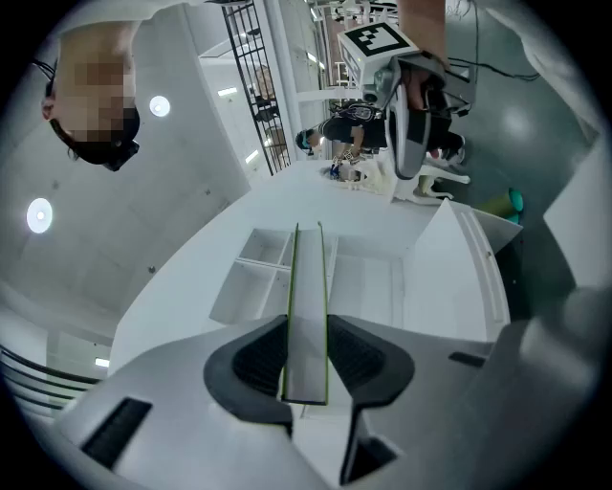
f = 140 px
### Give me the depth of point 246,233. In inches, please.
54.5 in from the camera.

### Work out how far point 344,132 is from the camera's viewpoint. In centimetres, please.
Approximately 108.3 cm.

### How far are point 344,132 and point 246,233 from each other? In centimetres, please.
The distance is about 133.7 cm.

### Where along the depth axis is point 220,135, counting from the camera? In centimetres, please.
Close to 382.1 cm.

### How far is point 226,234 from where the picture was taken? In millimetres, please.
Looks like 1436 mm.

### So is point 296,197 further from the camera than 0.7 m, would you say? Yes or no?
yes

